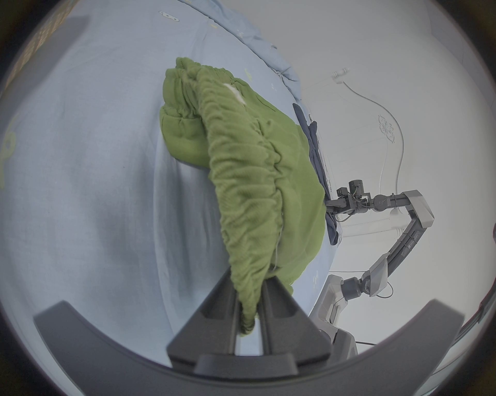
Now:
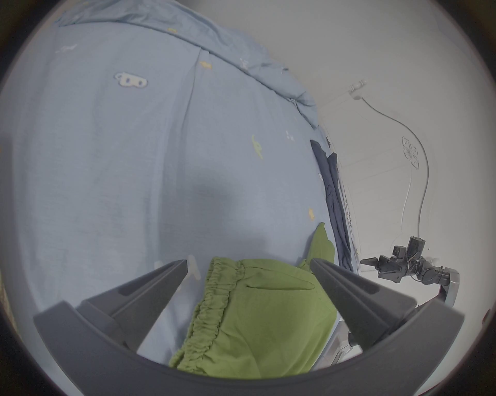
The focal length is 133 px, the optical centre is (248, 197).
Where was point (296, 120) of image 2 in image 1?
[280, 85]
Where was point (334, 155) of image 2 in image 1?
[314, 123]
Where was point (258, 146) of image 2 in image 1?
[249, 76]
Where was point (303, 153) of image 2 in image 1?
[285, 105]
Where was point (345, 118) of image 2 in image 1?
[326, 99]
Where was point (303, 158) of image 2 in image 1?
[285, 108]
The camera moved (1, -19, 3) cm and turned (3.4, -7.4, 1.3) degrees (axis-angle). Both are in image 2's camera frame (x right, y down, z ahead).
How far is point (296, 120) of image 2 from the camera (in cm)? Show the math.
In image 1: (280, 85)
Lens distortion: too large to triangulate
Depth ≈ 50.6 cm
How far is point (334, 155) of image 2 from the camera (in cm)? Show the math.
In image 1: (314, 123)
Lens distortion: too large to triangulate
Depth ≈ 63.6 cm
